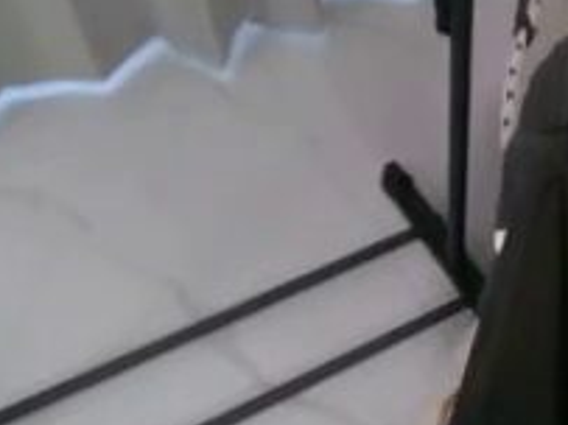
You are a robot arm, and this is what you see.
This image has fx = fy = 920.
**Question:** Is pixel (415,99) more in the foreground than pixel (242,308)?
**Answer:** No.

**Question:** please estimate depth for pixel (124,289)
Roughly is fine.
**Answer:** Around 1.4 metres.

**Question:** What's the distance between pixel (242,308) and pixel (415,99)? Roughly is fine.
**Answer:** Around 0.5 metres.

**Question:** Need depth of pixel (337,40) from the camera. Roughly is fine.
**Answer:** Around 1.6 metres.

